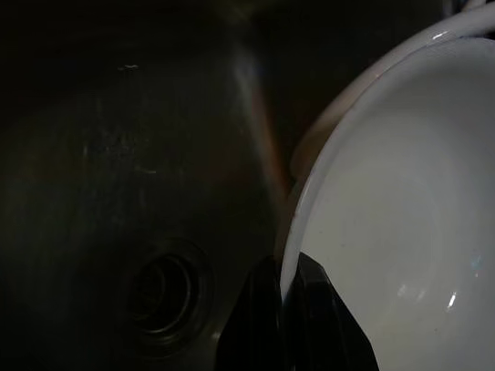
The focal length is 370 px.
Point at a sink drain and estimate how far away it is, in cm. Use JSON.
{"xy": [181, 314], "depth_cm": 34.8}
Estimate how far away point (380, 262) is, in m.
0.143
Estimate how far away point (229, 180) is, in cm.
36.7
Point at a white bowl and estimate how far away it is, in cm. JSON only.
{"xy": [420, 205], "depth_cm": 14.6}
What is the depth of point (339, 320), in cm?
7.3
